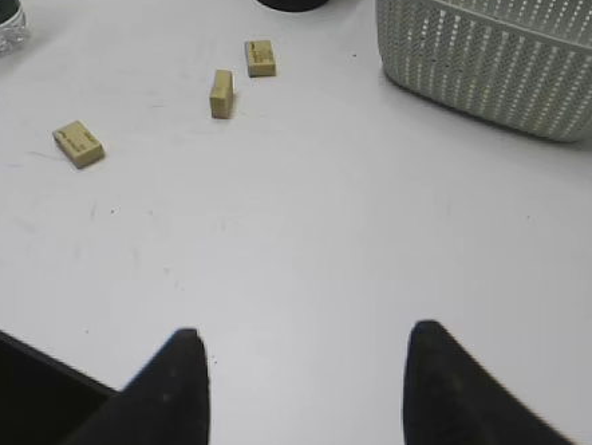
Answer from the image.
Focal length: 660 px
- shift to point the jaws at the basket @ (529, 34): Right by 5.8 inches, then up by 0.6 inches.
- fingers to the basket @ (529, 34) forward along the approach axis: 13.1 inches.
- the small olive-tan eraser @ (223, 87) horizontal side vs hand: Left.
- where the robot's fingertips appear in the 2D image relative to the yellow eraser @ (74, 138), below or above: Below.
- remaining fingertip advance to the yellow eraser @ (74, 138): 13.6 inches.
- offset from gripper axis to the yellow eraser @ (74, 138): Left by 6.1 inches, then down by 2.2 inches.
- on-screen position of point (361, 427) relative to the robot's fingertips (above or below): Below.
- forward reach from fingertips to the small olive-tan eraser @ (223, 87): 15.2 inches.
